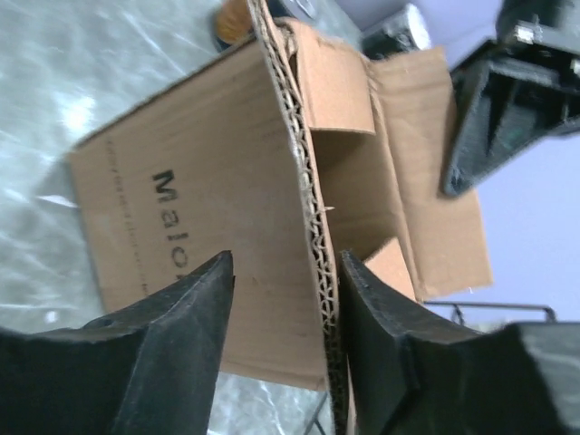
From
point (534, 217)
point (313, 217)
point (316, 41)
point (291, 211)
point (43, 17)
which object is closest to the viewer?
point (313, 217)

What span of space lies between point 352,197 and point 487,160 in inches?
3.47

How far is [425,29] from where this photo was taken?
689 mm

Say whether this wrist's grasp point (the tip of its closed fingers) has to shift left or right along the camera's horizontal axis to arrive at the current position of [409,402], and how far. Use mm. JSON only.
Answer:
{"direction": "right", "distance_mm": 24}

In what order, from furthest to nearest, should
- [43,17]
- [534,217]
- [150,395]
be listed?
[534,217]
[43,17]
[150,395]

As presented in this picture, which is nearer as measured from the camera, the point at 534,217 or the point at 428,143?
the point at 428,143

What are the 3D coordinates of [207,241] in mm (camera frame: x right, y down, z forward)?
(-46, 13, 184)

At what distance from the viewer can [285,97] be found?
0.12 meters

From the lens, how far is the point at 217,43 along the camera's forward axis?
1.358 feet

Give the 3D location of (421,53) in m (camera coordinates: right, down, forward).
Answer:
(0.079, -0.103, 0.223)

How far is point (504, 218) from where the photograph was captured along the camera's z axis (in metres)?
0.61

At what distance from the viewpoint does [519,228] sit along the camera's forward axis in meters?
0.58

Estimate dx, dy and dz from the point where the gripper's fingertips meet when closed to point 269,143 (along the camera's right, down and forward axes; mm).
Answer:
(-6, -49, 1)

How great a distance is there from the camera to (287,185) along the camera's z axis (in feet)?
0.48

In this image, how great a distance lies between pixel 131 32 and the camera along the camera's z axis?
1.120 ft

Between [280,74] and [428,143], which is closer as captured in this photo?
[280,74]

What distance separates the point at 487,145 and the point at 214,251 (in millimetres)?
179

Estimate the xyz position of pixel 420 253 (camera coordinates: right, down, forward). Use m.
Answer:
(0.081, 0.025, 0.233)

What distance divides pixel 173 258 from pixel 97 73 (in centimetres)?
21.2

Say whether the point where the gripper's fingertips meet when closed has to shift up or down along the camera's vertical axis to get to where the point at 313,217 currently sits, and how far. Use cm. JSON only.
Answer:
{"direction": "up", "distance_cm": 1.8}

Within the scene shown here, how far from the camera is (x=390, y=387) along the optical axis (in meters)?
0.06

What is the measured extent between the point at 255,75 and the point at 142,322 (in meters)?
0.11

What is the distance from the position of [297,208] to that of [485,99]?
0.16m

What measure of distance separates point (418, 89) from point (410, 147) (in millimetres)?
37

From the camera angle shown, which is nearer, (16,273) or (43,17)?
(16,273)

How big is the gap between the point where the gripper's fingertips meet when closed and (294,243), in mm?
8

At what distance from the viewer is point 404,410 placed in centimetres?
6.2
